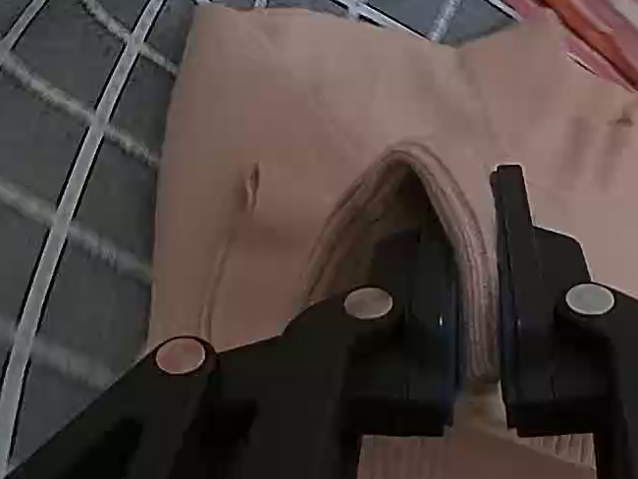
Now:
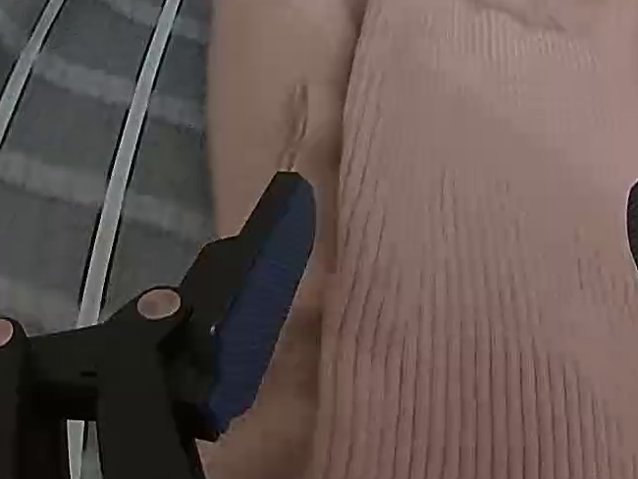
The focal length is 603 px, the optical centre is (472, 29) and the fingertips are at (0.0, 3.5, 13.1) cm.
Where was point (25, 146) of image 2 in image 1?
out of view
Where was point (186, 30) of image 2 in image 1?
[155, 54]
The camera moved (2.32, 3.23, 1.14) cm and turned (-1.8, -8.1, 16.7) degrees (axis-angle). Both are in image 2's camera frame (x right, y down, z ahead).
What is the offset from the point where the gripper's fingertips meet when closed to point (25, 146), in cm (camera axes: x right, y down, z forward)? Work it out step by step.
In image 1: out of view, so can't triangulate
Estimated depth ~ 13.7 cm
Right of the camera ~ -13.0 cm
Down from the camera ~ 3.4 cm
Offset = (right, down, depth) - fingertips = (-13.0, 3.4, 13.7) - (0.0, 3.5, 13.1) = (-13.0, -0.1, 0.6) cm
Is that point where the fingertips would close? no
